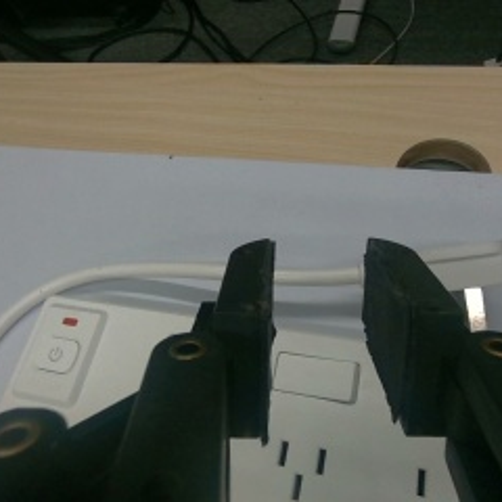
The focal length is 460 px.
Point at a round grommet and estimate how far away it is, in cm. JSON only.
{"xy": [444, 157], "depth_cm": 24.8}
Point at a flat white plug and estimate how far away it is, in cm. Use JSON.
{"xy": [477, 262], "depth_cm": 15.8}
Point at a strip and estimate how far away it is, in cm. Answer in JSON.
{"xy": [318, 379], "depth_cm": 15.8}
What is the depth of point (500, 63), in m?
1.021
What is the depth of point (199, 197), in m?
0.238
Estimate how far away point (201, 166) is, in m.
0.248
